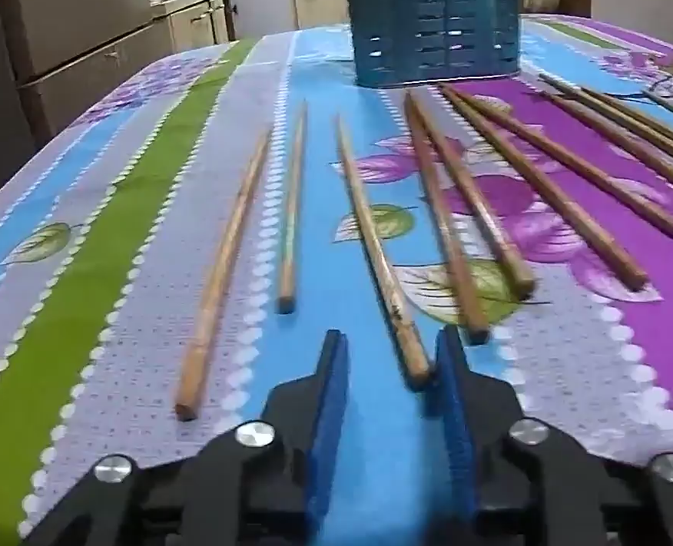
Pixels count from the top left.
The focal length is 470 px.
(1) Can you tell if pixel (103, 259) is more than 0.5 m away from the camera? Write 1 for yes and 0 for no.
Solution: 0
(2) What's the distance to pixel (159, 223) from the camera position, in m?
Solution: 0.219 m
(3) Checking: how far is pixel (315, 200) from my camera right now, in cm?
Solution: 21.8 cm
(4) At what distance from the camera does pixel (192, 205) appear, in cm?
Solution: 23.0 cm
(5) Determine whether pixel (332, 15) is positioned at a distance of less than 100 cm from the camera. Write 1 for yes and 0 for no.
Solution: 0
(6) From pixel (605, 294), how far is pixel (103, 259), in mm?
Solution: 207 mm
